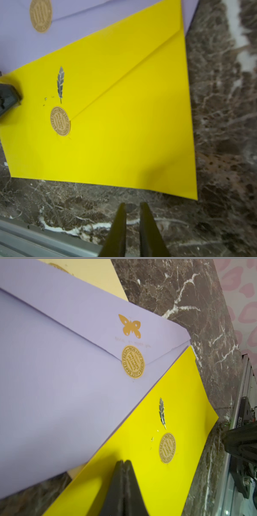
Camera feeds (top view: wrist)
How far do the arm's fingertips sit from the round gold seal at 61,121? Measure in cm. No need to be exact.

9 centimeters

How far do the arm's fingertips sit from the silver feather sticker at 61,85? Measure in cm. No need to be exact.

11 centimeters

